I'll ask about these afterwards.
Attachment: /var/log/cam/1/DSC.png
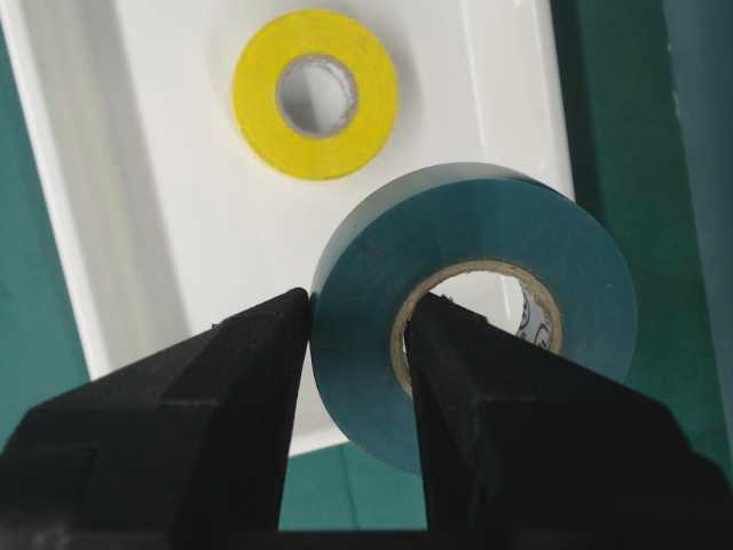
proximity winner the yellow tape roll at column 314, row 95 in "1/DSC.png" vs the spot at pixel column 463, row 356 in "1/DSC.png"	The spot at pixel column 463, row 356 in "1/DSC.png"
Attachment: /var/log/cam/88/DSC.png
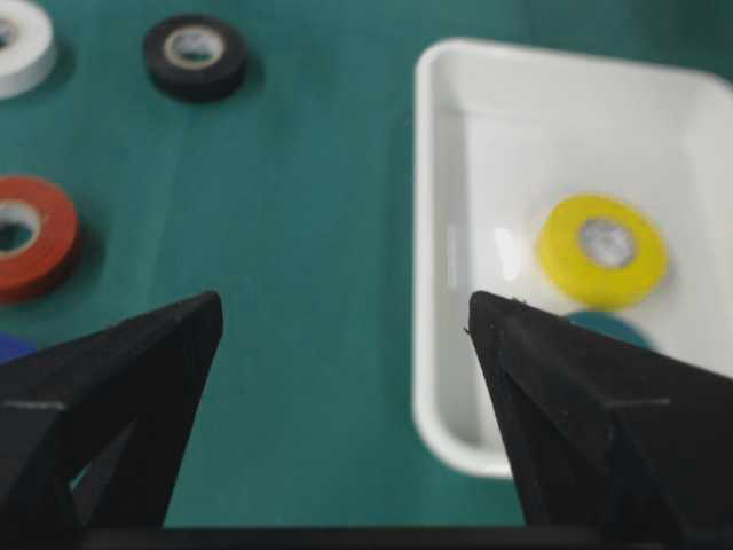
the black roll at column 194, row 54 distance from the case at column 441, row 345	26.7cm
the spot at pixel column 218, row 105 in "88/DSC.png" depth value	48.4cm
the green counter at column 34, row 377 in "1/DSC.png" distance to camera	33.9cm
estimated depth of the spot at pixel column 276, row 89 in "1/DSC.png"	32.3cm
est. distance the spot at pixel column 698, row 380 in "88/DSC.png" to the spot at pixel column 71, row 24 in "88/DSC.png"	51.2cm
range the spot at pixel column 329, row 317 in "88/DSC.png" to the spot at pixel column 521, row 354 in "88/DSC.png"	29.3cm
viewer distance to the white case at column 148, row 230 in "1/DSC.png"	34.0cm
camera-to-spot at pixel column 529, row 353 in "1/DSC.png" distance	10.9cm
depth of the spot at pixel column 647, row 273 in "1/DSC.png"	40.2cm
